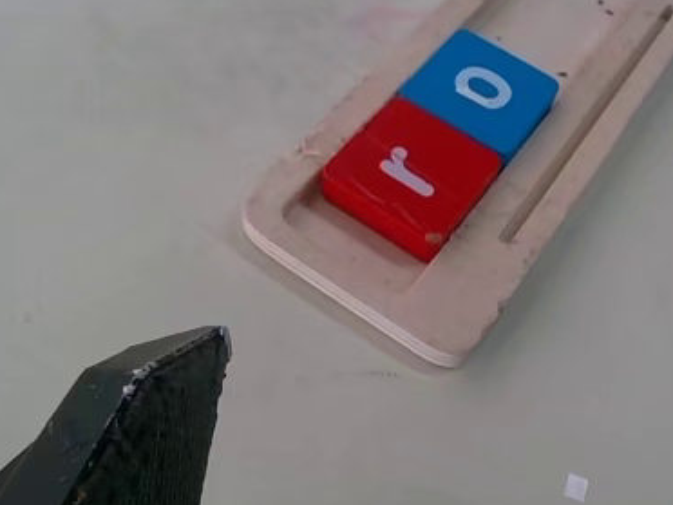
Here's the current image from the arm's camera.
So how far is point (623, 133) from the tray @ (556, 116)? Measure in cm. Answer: 2.2 centimeters
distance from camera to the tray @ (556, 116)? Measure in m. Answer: 0.183 meters
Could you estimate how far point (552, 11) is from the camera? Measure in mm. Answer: 209 millimeters
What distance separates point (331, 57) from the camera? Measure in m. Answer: 0.196 meters
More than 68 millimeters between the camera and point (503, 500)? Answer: yes
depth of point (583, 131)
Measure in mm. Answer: 184 millimeters
